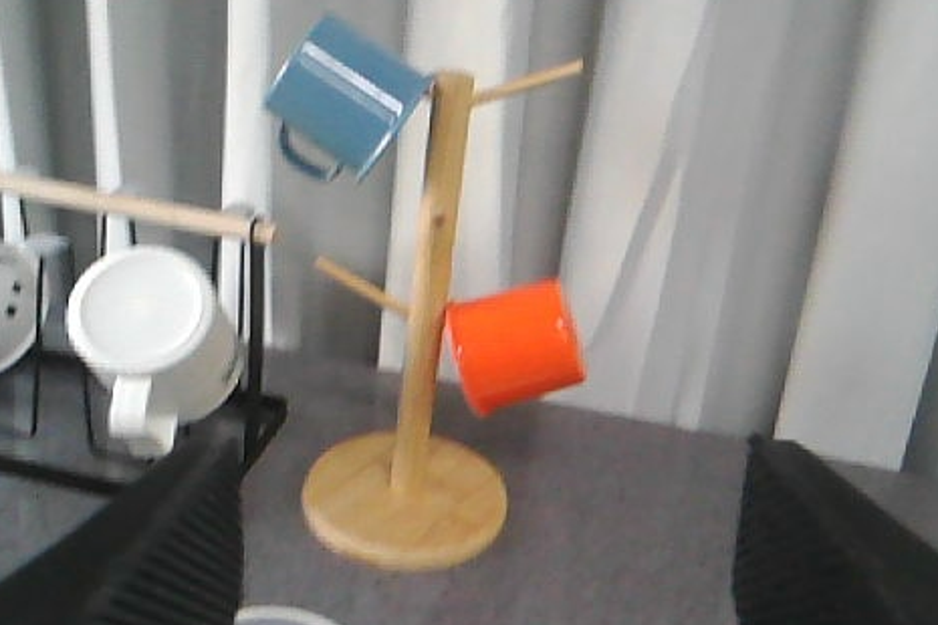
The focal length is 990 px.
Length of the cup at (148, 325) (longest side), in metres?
approx. 0.106 m

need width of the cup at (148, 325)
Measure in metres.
approx. 0.074 m

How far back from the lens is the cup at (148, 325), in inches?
approx. 21.2 in

